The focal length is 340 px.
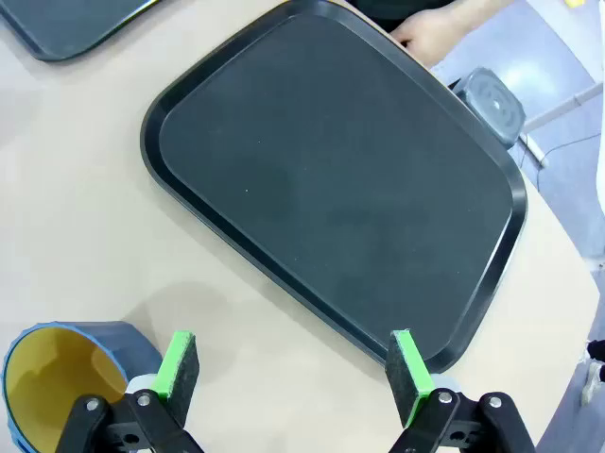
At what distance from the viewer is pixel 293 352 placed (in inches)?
10.13

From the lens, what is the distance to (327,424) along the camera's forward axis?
10.01 inches

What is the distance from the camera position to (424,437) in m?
0.073

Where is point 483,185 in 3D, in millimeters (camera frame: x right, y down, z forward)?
(189, -53, 323)

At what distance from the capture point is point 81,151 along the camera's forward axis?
239mm

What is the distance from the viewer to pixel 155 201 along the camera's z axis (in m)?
0.249

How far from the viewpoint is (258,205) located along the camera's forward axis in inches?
10.41

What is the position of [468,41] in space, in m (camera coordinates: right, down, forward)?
(0.923, -1.094, 1.533)

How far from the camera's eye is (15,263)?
0.698ft

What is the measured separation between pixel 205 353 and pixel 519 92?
2.074 m

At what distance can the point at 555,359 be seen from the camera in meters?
0.327

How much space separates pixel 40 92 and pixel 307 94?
26.1 cm

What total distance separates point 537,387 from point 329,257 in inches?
12.36

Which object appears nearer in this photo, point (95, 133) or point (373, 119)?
point (95, 133)

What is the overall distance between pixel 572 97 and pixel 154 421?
1.719 meters

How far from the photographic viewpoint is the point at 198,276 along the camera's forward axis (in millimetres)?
249

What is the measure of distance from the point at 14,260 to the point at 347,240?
0.944 feet

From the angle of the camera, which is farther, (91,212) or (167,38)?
(167,38)

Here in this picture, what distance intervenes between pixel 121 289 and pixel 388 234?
0.730 ft

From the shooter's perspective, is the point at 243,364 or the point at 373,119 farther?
the point at 373,119

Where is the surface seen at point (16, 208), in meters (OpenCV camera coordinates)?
(-0.248, -0.024, 0.219)
